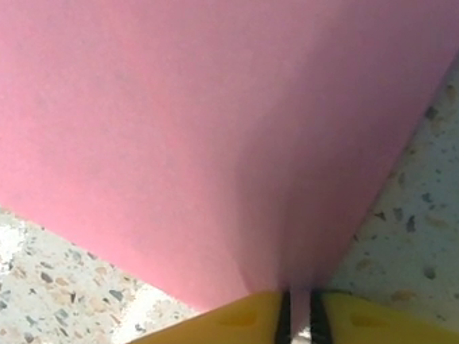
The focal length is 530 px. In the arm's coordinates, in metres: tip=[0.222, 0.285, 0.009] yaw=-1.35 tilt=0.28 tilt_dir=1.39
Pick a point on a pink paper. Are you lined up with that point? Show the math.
Pink paper: at (227, 35)
Spot straight below the gripper: (303, 315)
Gap right in the image ≈ -0.010 m
Gap up in the image ≈ 0.049 m
Image right, in the arm's axes = (cos(yaw), sin(yaw)) = (cos(-1.35), sin(-1.35)) = (0.219, -0.976)
Image up, in the arm's axes = (-sin(yaw), cos(yaw)) = (0.976, 0.219)
Move = gap right · image right + gap up · image up = -0.010 · (0.219, -0.976) + 0.049 · (0.976, 0.219) = (0.046, 0.020) m
New position = tip + move = (0.222, 0.285) + (0.046, 0.020) = (0.268, 0.305) m
Length of the move = √(0.046² + 0.020²) = 0.050 m
Lined up (within 0.02 m)? 0.050 ≥ 0.02, so no
